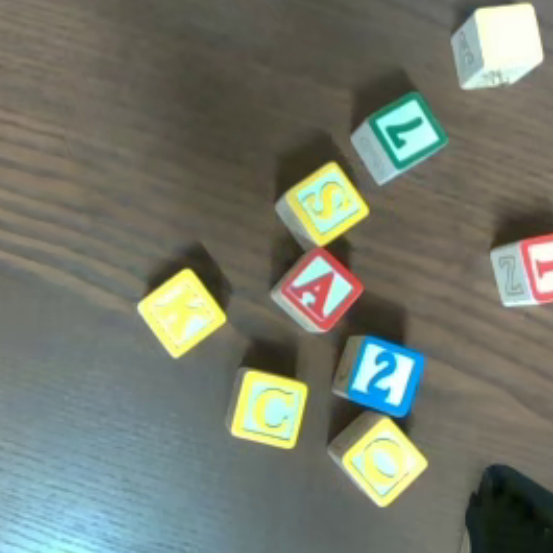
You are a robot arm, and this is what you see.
Operator: Before I do anything, I need to know how wide the yellow cube at (182, 314) is. In inches, please.
Robot: 1.2 in
Operator: Any idea how far the yellow cube at (182, 314) is from the block at (497, 38) (inches)?
Robot: 8.0 in
Operator: At what distance from the camera does the yellow cube at (182, 314) appear (inches)?
Robot: 12.0 in
